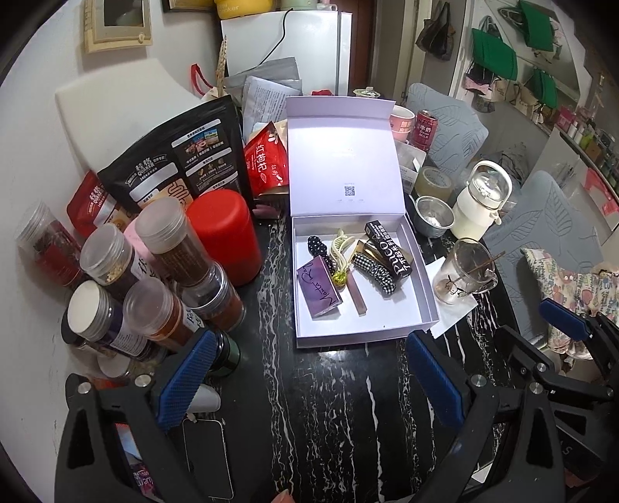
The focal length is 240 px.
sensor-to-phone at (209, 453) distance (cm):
25.1
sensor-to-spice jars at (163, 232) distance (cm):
20.0
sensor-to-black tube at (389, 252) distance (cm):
37.8
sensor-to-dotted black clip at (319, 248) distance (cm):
42.7
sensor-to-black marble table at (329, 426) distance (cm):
28.8
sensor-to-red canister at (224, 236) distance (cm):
30.5
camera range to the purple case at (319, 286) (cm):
37.8
